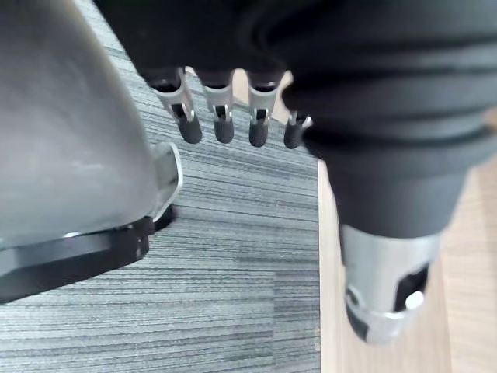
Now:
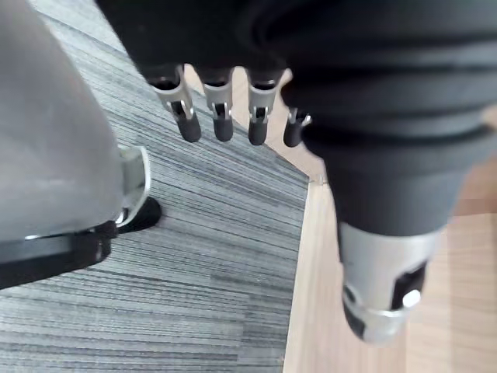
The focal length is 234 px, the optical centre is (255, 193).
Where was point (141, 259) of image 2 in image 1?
[160, 251]
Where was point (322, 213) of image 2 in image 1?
hidden
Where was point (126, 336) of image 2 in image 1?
[160, 327]
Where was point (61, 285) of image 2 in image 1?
[88, 287]
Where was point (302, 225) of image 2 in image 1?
[318, 195]
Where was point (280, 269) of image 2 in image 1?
[302, 242]
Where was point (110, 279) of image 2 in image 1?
[134, 275]
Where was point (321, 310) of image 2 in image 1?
hidden
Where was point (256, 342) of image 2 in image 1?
[289, 316]
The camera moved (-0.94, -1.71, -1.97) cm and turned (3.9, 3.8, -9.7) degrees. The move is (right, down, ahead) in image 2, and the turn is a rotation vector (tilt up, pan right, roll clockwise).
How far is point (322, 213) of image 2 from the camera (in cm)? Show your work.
Same point in image 1: hidden, so can't triangulate
Estimated depth ≈ 57.2 cm
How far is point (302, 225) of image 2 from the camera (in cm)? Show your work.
Same point in image 1: (318, 195)
Lens distortion: small
With the camera's turn undone = (318, 195) rotated by (-3.9, -3.8, 9.7) degrees = (299, 220)
Disparity in y = 220 − 225 = -5 px, too small to triangulate
Estimated depth ≈ 60.1 cm
